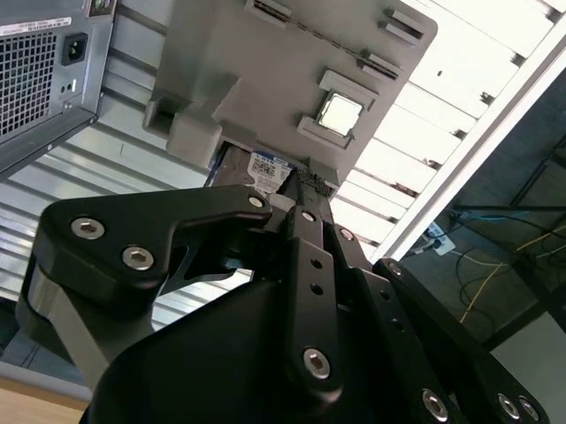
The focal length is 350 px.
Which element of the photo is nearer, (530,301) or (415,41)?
(415,41)

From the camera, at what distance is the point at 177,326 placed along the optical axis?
0.069 metres

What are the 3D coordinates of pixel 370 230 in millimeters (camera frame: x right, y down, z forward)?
(108, 27, 430)

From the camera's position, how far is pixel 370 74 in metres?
0.304

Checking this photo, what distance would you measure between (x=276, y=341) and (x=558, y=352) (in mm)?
1906

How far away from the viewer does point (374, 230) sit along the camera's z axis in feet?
1.410

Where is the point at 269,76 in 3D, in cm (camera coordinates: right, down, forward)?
(-1.2, -12.6, 33.0)

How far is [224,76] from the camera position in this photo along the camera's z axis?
33.3 cm

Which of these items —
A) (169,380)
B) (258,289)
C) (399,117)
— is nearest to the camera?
(169,380)

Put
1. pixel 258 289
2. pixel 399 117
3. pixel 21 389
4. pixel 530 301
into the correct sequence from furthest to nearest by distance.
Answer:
pixel 21 389
pixel 530 301
pixel 399 117
pixel 258 289

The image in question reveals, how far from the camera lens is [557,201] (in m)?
1.311

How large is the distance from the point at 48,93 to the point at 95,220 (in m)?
0.276

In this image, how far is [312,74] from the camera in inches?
12.86

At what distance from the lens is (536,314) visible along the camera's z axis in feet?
5.243

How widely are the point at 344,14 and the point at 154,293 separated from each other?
0.998 ft

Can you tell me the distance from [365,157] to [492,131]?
0.130m

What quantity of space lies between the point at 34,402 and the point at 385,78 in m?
2.293

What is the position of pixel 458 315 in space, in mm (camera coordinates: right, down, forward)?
(857, 517, 1683)

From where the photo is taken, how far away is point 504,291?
1579mm

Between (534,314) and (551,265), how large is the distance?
0.940 feet

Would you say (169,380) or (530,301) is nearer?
(169,380)

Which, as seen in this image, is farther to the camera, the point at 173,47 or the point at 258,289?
the point at 173,47

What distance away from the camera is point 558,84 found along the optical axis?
111.0 centimetres
